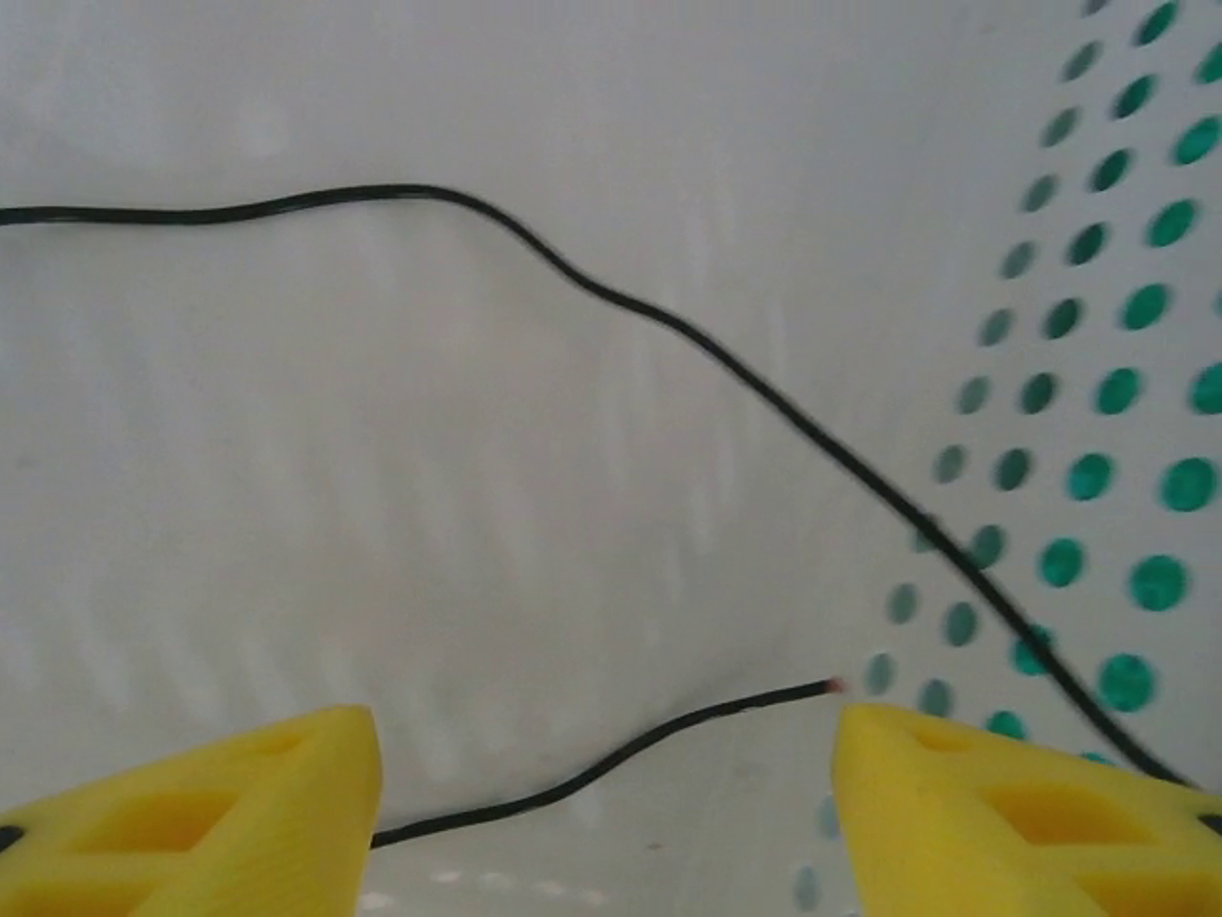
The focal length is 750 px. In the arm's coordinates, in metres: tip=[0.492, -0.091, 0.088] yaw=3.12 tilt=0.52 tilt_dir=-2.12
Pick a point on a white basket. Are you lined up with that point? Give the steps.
White basket: at (329, 457)
Spot straight below the gripper: (522, 635)
Gap right in the picture ≈ -0.036 m
Gap up in the picture ≈ 0.035 m
Picture right, in the arm's axes = (cos(yaw), sin(yaw)) = (cos(3.12), sin(3.12)) = (-1.000, 0.022)
Picture up, in the arm's axes = (-sin(yaw), cos(yaw)) = (-0.022, -1.000)
Move = gap right * picture right + gap up * picture up = -0.036 * (-1.000, 0.022) + 0.035 * (-0.022, -1.000) = (0.035, -0.036) m
New position = tip + move = (0.492, -0.091) + (0.035, -0.036) = (0.527, -0.127) m
Distance to move = sqrt(0.035^2 + (-0.036)^2) = 0.050 m
Lined up (within 0.02 m)? 0.050 >= 0.02, so no
